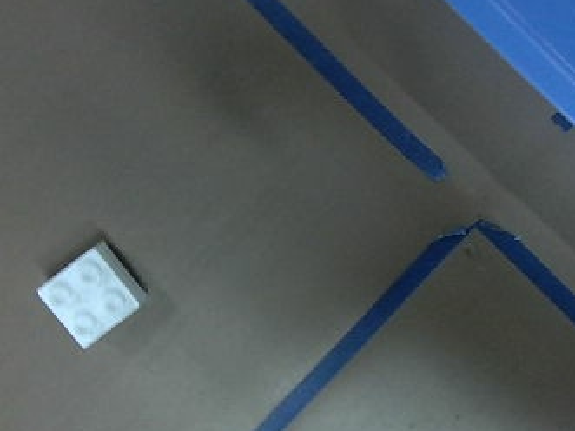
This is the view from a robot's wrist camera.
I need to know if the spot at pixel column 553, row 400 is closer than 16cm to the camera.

No

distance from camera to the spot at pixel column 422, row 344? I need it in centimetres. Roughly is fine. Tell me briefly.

Estimated at 38cm.

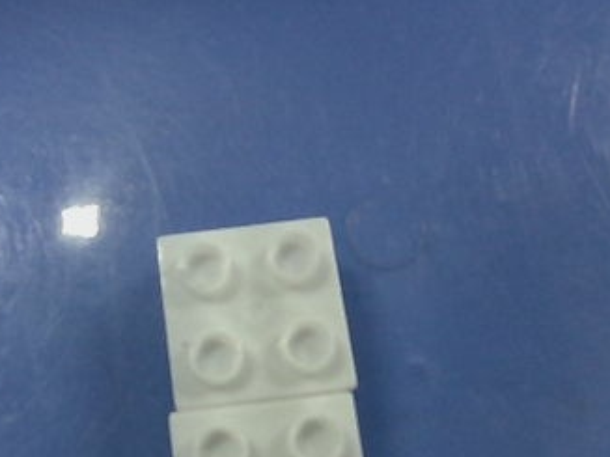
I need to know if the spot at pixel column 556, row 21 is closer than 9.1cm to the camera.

No

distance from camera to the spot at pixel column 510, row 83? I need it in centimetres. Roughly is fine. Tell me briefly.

Estimated at 19cm.

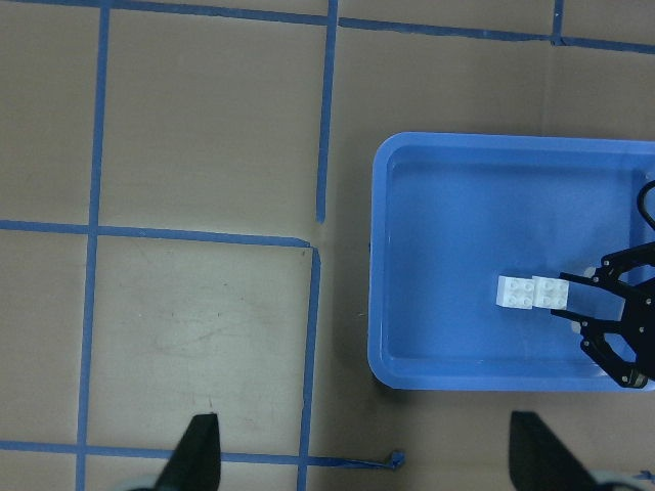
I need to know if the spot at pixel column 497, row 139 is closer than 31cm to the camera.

No

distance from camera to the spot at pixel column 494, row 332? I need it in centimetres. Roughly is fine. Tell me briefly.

Estimated at 52cm.

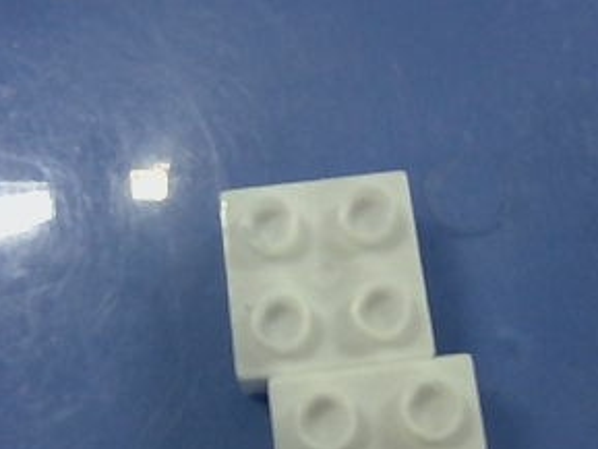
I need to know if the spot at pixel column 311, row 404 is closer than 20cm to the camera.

Yes

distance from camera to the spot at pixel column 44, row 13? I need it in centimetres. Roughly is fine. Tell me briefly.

Estimated at 19cm.

